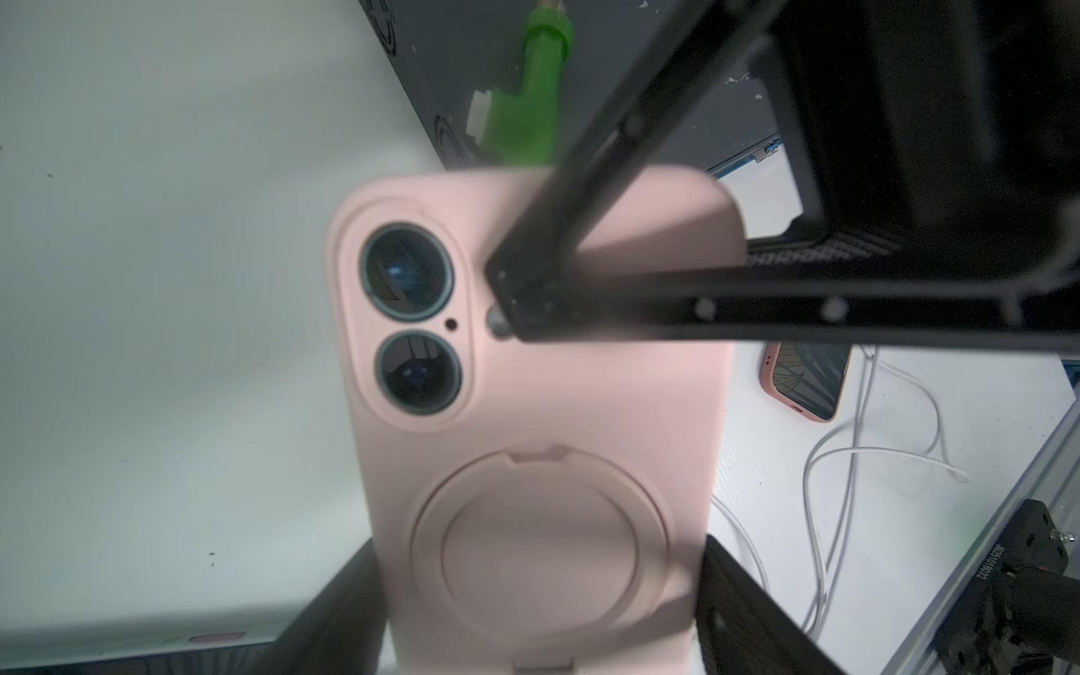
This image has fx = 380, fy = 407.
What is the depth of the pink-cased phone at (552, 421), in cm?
7.4
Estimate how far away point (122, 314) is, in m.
0.18
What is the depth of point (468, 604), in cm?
8.4
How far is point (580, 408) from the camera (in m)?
0.07
